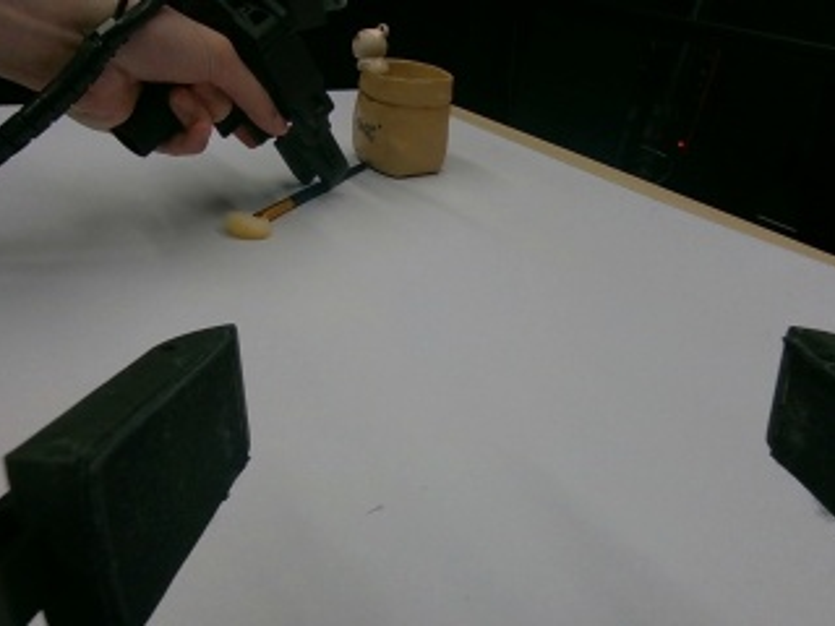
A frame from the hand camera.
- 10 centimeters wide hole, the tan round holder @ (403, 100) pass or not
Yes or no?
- yes
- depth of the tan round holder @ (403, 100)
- 16.7 inches
